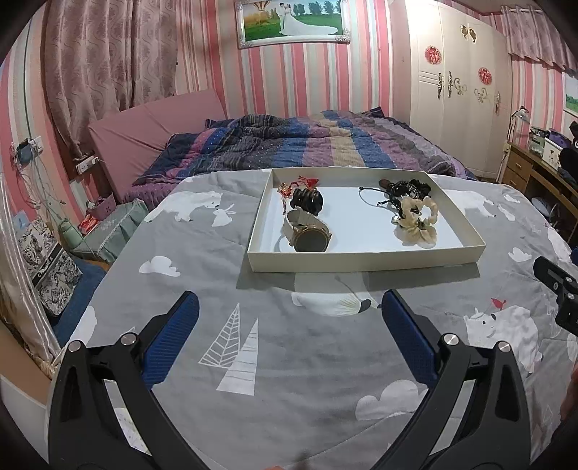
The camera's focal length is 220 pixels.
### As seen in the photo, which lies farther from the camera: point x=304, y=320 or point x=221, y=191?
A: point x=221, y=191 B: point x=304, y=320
A

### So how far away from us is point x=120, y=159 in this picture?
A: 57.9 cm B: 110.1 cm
B

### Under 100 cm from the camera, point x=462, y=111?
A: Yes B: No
B

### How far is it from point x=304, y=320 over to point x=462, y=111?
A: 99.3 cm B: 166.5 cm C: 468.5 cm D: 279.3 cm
D

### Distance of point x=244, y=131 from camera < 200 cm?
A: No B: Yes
B

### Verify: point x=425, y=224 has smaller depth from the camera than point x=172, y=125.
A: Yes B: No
A

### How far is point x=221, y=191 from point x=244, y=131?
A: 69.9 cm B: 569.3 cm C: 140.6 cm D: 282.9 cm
C

